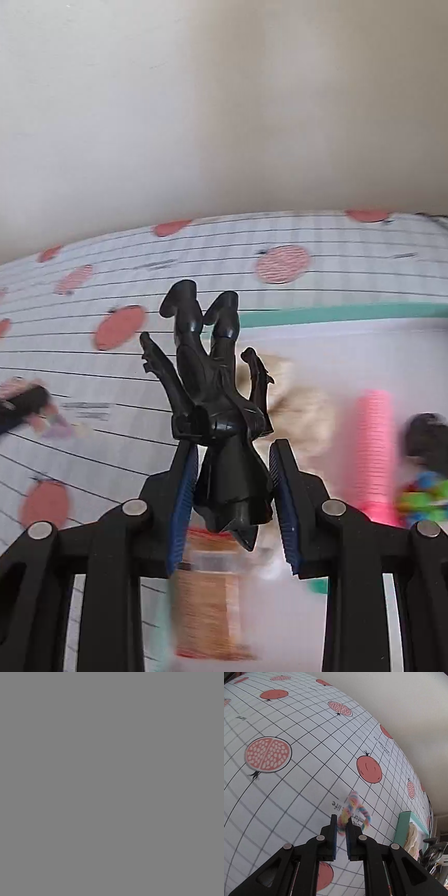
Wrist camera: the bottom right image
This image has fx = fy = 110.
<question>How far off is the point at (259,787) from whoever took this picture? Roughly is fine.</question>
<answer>Estimated at 10 centimeters.</answer>
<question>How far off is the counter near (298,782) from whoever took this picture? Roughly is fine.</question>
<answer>Estimated at 13 centimeters.</answer>
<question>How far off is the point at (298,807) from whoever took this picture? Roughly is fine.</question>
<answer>Estimated at 12 centimeters.</answer>
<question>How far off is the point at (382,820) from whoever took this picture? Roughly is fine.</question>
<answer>Estimated at 18 centimeters.</answer>
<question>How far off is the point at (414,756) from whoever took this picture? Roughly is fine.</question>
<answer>Estimated at 34 centimeters.</answer>
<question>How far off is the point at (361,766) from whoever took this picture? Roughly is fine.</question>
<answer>Estimated at 19 centimeters.</answer>
